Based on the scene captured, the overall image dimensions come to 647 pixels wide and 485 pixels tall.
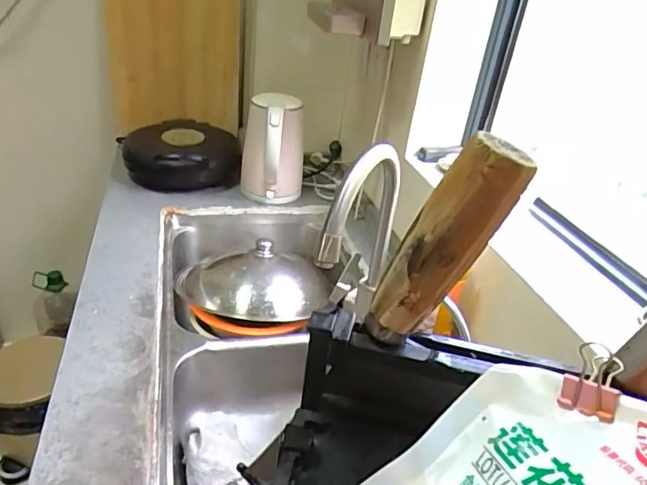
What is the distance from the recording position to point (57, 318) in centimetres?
171.4

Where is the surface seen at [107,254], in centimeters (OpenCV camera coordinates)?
(-40.6, 2.3, 94.2)

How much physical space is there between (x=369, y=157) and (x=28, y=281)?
1.477 metres

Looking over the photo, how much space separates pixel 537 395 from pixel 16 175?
173.0 cm

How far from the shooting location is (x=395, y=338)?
0.780ft

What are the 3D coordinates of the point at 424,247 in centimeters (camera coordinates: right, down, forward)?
(4.1, 0.2, 20.7)

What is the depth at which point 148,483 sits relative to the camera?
576mm

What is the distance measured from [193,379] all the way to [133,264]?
25.4cm

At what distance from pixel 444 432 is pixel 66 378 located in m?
0.633

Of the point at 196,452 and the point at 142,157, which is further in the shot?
the point at 142,157

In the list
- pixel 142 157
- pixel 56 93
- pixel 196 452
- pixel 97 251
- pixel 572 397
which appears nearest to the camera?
pixel 572 397

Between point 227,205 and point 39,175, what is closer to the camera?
point 227,205

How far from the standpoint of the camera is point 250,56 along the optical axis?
1.366 m

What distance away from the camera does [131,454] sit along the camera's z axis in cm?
60.1

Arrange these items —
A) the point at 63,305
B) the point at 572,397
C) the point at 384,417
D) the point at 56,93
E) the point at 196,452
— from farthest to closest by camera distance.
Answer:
the point at 63,305
the point at 56,93
the point at 196,452
the point at 384,417
the point at 572,397

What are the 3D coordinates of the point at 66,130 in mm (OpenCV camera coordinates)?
(-761, -332, 1486)

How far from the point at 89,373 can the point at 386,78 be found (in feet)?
2.873

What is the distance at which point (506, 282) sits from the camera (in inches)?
29.93

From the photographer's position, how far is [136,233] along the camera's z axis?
106.4 centimetres

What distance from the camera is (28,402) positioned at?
124.9cm

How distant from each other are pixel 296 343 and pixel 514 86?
2.317 feet

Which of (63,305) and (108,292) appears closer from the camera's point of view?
(108,292)

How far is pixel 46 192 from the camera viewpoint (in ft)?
5.189
